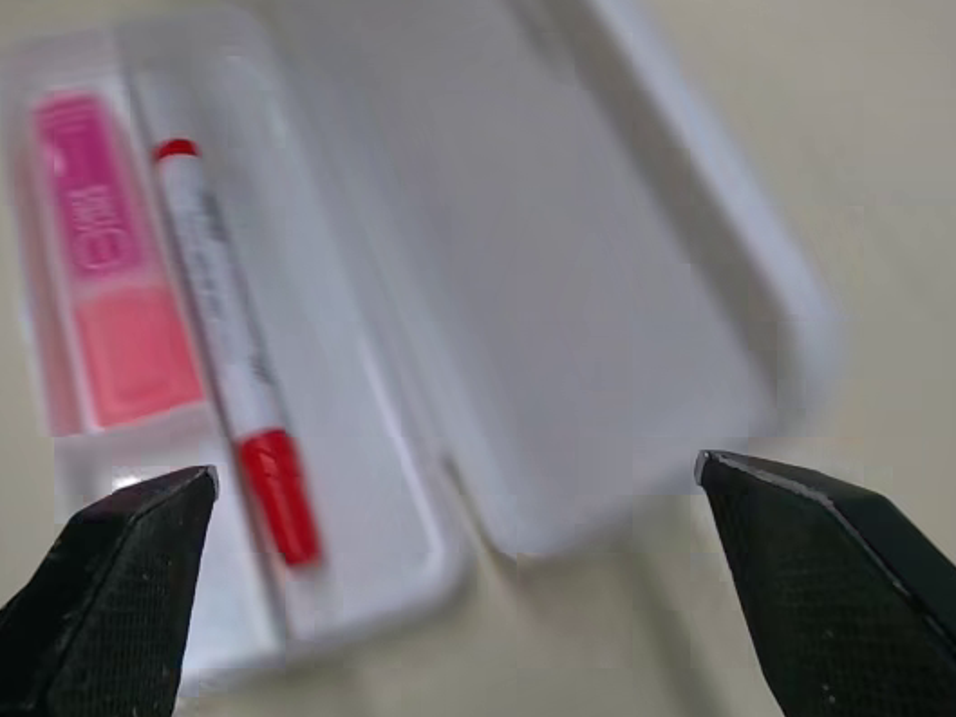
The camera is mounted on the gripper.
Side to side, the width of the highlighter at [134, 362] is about 0.027 m.
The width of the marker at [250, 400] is 0.013 m.
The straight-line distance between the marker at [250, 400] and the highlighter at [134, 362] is 0.030 m.
